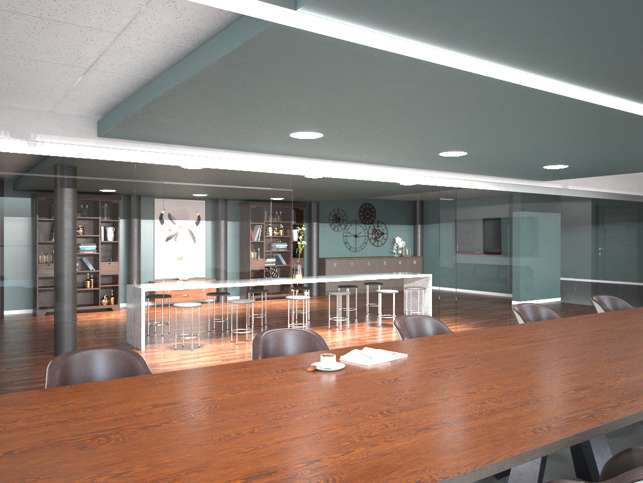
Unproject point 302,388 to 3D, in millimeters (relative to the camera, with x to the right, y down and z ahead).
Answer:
(-71, 545, 2071)

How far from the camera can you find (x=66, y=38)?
2594 mm

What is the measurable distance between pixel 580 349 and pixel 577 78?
1.33 metres

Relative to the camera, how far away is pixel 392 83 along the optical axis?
9.07 feet

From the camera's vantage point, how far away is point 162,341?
4.68 meters

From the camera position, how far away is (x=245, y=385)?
6.90 feet

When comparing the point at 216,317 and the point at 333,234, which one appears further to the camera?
the point at 333,234

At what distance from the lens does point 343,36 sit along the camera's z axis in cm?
209

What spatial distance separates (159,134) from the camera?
13.6ft

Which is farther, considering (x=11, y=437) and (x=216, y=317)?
(x=216, y=317)

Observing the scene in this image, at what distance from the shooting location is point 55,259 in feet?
13.8

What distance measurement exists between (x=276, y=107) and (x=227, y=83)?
0.55m

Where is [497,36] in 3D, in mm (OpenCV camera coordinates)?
(669, -779, 2116)

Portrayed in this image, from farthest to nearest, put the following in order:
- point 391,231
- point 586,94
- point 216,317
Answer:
point 391,231 → point 216,317 → point 586,94

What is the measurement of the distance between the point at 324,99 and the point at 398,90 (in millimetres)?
427

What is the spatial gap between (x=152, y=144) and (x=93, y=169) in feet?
1.63

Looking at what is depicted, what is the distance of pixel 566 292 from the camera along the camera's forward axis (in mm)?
8001

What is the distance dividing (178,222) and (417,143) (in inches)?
83.0

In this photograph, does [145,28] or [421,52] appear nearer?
[421,52]

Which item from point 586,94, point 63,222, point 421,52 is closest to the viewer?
point 421,52

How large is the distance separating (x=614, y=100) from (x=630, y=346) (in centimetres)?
132

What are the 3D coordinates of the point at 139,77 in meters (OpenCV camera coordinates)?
(-1.05, -0.95, 3.21)

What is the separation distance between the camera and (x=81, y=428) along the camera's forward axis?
163 cm
